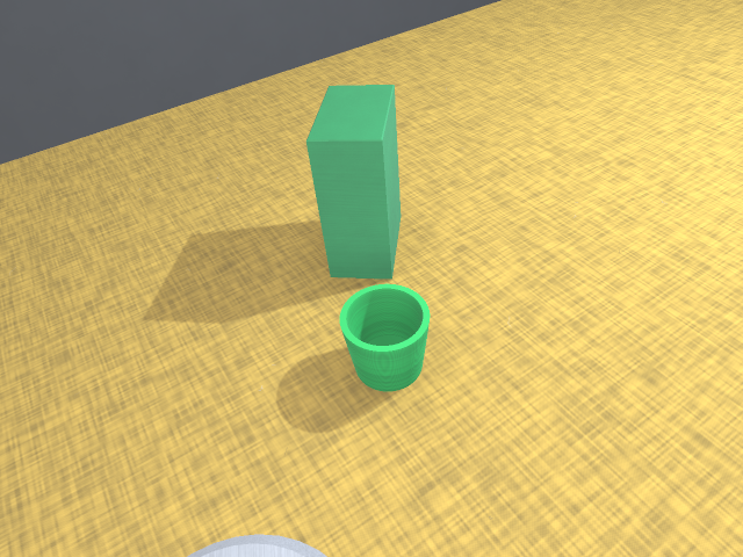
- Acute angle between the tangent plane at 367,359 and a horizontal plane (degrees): 84
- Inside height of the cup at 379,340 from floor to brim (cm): 3.7
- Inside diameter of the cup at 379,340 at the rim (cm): 4.3
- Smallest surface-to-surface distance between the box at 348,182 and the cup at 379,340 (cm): 4.7
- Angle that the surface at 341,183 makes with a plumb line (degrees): 0
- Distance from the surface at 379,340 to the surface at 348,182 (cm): 9.9
